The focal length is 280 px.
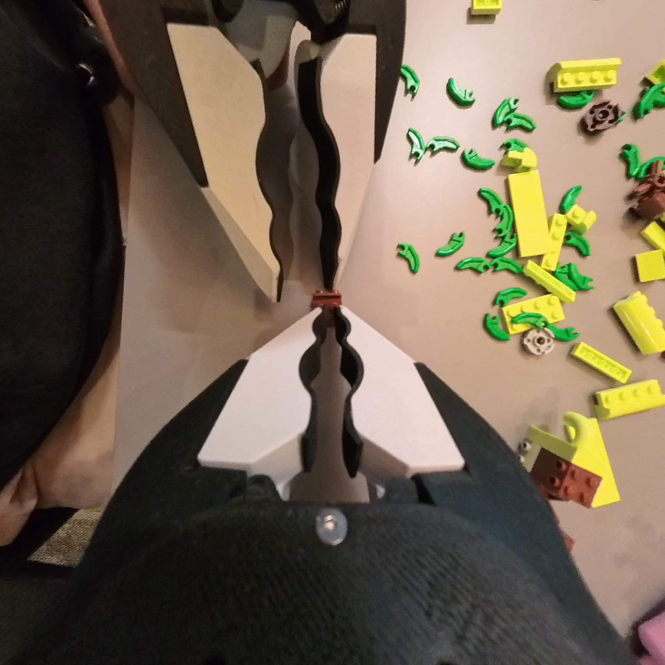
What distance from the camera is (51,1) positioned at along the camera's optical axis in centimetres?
14.6

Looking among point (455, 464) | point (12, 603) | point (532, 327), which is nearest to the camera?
point (455, 464)

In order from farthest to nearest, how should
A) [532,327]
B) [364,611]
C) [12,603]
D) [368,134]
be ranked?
[12,603]
[532,327]
[368,134]
[364,611]

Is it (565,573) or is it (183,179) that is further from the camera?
(183,179)

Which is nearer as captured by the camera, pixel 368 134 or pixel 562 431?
pixel 368 134

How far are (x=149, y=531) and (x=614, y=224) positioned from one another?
24.9 cm

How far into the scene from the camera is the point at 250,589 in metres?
0.043

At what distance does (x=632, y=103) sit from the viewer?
0.162 meters

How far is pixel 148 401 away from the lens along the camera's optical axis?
16.4cm

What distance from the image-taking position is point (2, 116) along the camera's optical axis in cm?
12.8

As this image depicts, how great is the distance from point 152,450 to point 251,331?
4.02 inches

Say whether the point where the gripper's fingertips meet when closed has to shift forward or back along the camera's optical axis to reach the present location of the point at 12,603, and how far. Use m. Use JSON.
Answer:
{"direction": "forward", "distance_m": 0.029}

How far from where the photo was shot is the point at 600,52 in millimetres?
162

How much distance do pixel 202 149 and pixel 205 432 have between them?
0.090 m

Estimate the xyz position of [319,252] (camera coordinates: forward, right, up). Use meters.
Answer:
(0.151, -0.007, 0.043)

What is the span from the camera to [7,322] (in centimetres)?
14.0

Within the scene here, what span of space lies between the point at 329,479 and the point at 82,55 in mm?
283

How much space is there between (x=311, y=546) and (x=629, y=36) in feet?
0.972

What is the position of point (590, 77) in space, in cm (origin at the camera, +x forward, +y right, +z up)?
(15.6, 14.4, 14.2)

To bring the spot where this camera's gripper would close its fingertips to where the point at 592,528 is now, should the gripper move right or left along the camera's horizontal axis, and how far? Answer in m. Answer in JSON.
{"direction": "right", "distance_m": 0.150}

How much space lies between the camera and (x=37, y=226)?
0.143 metres

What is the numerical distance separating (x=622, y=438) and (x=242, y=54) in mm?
267

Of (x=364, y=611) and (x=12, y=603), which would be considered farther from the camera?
(x=12, y=603)

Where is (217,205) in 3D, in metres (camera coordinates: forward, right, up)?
(0.106, -0.044, 0.048)

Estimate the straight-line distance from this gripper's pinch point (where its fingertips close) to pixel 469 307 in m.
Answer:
0.081

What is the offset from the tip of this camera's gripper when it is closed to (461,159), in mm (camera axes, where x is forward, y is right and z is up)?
(11, 76, 87)

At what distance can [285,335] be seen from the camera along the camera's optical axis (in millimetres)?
108
